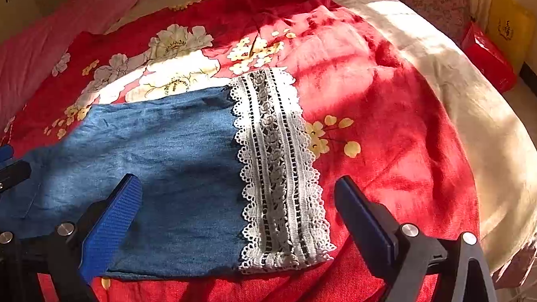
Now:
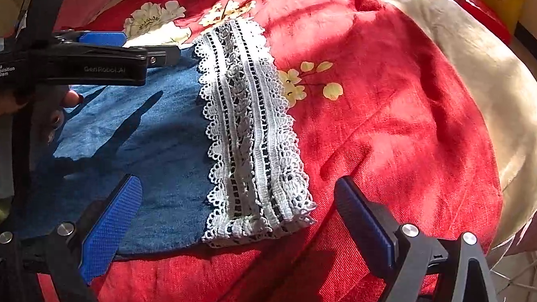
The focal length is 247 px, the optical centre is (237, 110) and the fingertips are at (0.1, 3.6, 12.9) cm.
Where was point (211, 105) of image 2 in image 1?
[245, 150]
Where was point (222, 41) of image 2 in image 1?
[256, 88]
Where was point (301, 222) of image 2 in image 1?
[321, 258]
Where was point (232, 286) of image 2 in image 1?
out of view
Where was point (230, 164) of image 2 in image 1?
[262, 206]
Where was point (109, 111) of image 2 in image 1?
[141, 139]
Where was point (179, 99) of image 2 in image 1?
[214, 139]
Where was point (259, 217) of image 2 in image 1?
[289, 254]
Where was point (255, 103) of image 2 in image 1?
[287, 155]
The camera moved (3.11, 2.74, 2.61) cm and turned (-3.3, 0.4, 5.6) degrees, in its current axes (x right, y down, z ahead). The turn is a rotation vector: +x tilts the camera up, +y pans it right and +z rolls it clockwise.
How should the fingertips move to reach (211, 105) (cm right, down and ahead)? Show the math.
In image 1: (245, 150)
Lens distortion: small
Corrected for the turn = (245, 150) rotated by (3.3, -0.4, -5.6) degrees = (246, 135)
Shift in x = 246 - 211 = 35 px
Pixels from centre = 246 - 237 = 9 px
Depth = (focal length * move right - pixels from centre * move ahead) / shift = (247 * 3.11 - 9 * 2.61) / 35 = (768.17 - 23.49) / 35 = 744.68 / 35 = 21.3 cm
Right of the camera = (x - centre x) * depth / focal length = (211 - 237) * 21.3 / 247 = -2.2 cm
Down from the camera = (y - centre y) * depth / focal length = (105 - 110) * 21.3 / 247 = -0.4 cm
From the fingertips = (right, down, depth) - fingertips = (-2.2, -0.4, 21.3) - (0.1, 3.6, 12.9) = (-2.3, -4.0, 8.4) cm
Between the fingers? no
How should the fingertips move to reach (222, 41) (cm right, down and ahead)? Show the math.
In image 1: (256, 88)
Lens distortion: small
Corrected for the turn = (256, 88) rotated by (3.3, -0.4, -5.6) degrees = (251, 72)
Shift in y = 72 - 41 = 31 px
Pixels from centre = 72 - 110 = -38 px
Depth = (focal length * move down - pixels from centre * move ahead) / shift = (247 * 2.74 - (-38) * 2.61) / 31 = (676.78 - (-99.18)) / 31 = 775.96 / 31 = 25.0 cm
Right of the camera ~ -1.5 cm
Down from the camera ~ -7.2 cm
From the fingertips = (right, down, depth) - fingertips = (-1.5, -7.2, 25.0) - (0.1, 3.6, 12.9) = (-1.6, -10.8, 12.1) cm
Between the fingers? no
